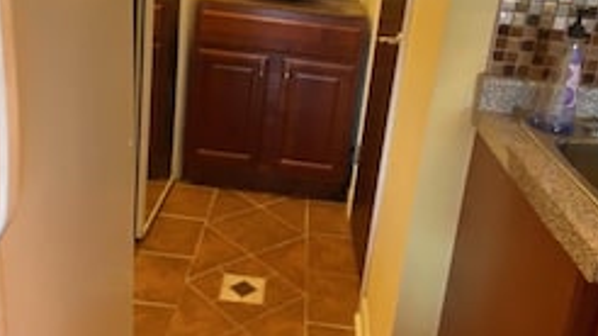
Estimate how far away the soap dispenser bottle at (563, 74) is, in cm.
132.5
